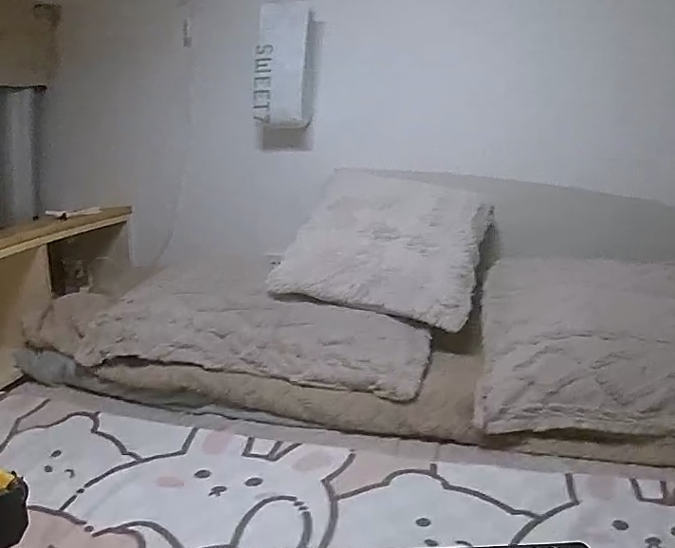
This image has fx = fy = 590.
closer to viewer point column 133, row 439 vs point column 39, row 156: Point column 133, row 439.
point column 565, row 151 depth from viewpoint: 4 ft.
camera range gap point column 71, row 98 over point column 630, row 422: 2 ft.
depth to point column 384, row 275: 4 ft.
point column 110, row 112 camera range: 5 ft.
